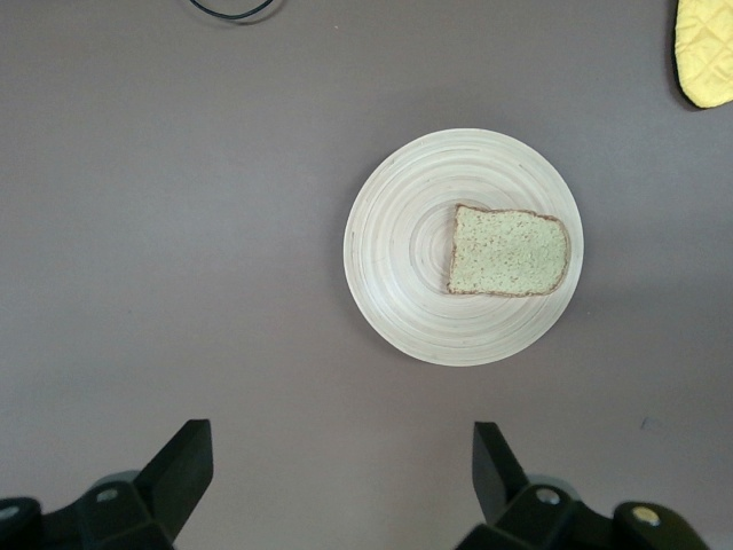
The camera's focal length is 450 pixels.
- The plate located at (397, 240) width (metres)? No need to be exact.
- Roughly 0.30 metres
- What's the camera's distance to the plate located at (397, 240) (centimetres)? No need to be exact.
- Roughly 59 centimetres
